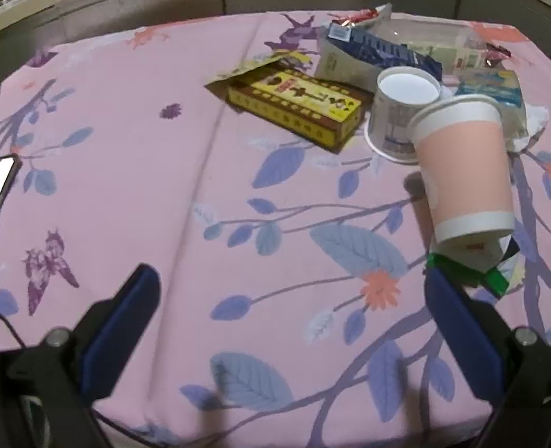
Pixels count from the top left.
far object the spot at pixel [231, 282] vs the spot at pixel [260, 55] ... the spot at pixel [260, 55]
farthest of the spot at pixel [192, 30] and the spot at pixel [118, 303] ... the spot at pixel [192, 30]
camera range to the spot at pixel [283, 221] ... 22.6 cm
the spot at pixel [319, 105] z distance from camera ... 25.4 cm
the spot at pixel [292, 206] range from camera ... 23.2 cm
